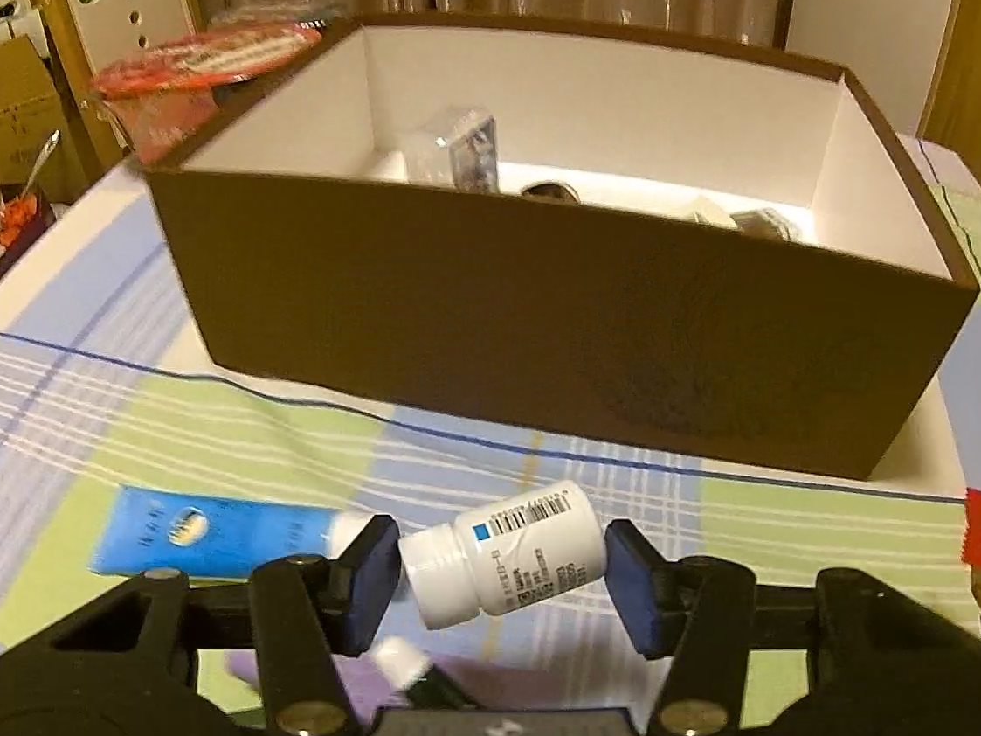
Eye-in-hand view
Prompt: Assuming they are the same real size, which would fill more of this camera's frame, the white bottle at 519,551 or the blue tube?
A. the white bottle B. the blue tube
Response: A

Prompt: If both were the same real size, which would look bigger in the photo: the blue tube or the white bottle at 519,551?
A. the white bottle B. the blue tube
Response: A

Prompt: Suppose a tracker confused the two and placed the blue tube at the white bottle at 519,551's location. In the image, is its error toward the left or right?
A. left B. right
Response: B

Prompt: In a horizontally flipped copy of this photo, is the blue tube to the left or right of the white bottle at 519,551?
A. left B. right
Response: B

